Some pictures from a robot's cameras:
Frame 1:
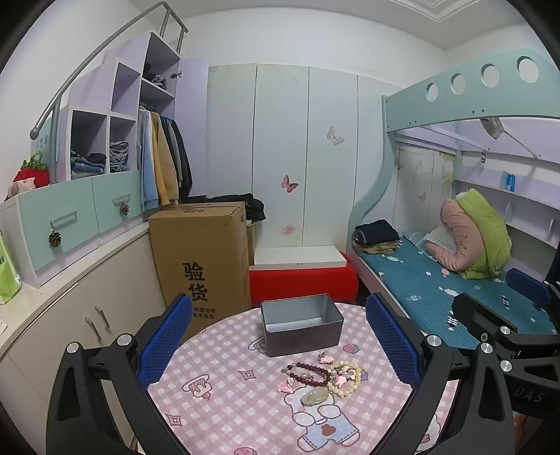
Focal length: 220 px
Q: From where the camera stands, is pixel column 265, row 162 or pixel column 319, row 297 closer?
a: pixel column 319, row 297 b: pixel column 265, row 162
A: a: pixel column 319, row 297
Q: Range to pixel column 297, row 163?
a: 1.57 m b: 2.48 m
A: a: 1.57 m
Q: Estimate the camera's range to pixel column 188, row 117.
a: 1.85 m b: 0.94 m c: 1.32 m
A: c: 1.32 m
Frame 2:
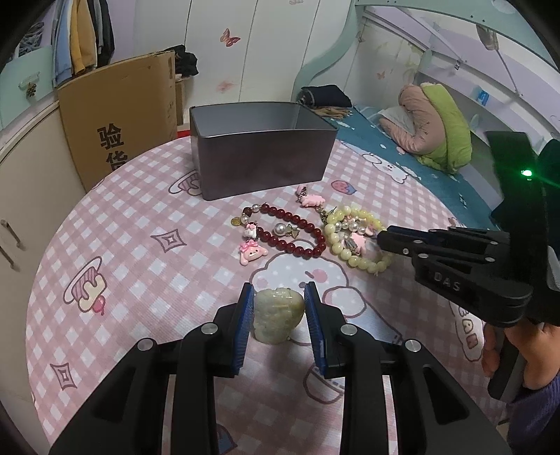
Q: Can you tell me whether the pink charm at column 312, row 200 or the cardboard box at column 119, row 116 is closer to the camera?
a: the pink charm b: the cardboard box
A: a: the pink charm
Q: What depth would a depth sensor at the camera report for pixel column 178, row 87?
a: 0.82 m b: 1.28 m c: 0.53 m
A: a: 0.82 m
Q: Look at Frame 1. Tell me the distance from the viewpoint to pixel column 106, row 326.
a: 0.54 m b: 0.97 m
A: a: 0.54 m
